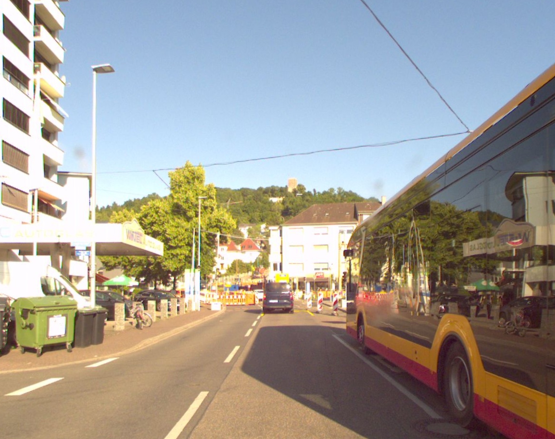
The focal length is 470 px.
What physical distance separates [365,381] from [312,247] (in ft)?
236

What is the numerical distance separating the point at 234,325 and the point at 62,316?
9523mm

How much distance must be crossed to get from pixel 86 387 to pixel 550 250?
6.64 metres

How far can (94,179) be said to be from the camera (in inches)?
569

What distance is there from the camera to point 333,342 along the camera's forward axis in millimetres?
12957

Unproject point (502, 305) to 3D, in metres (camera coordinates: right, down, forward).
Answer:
(1.91, 0.74, 3.97)

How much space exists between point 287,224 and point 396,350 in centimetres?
7287

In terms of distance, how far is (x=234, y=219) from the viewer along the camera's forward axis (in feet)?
161

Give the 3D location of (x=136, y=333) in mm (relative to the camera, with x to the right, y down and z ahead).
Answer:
(-5005, 3994, 15938)

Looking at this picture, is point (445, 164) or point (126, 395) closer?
point (445, 164)

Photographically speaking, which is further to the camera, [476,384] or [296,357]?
[296,357]

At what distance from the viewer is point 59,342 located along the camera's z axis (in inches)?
460

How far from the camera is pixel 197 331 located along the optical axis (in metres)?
17.9

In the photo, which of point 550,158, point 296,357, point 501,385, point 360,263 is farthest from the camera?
point 360,263

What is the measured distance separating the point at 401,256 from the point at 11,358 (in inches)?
418

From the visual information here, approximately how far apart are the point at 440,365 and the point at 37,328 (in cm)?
932

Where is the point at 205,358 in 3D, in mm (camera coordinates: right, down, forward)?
(-1643, 3081, 10062)

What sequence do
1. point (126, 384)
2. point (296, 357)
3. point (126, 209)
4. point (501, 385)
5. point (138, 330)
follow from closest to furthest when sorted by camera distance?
point (501, 385) < point (126, 384) < point (296, 357) < point (138, 330) < point (126, 209)

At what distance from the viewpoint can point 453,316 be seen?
204 inches

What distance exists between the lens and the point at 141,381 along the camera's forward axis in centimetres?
742

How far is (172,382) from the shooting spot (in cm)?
733

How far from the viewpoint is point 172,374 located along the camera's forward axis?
26.8 ft

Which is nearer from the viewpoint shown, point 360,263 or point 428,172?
point 428,172
